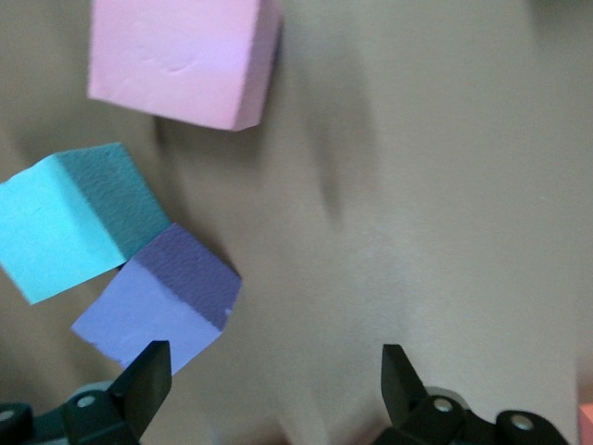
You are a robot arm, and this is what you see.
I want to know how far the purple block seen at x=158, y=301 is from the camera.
0.183m
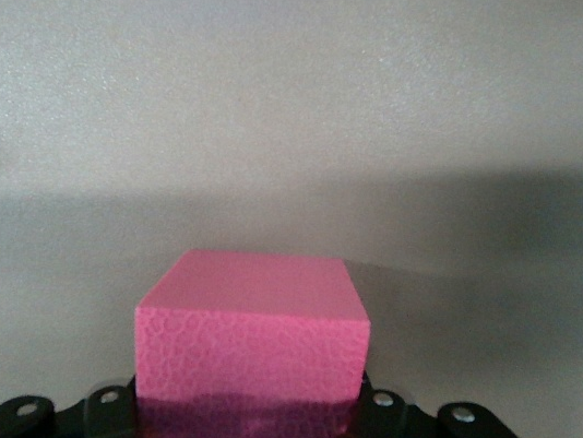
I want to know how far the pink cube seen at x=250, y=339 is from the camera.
0.110m
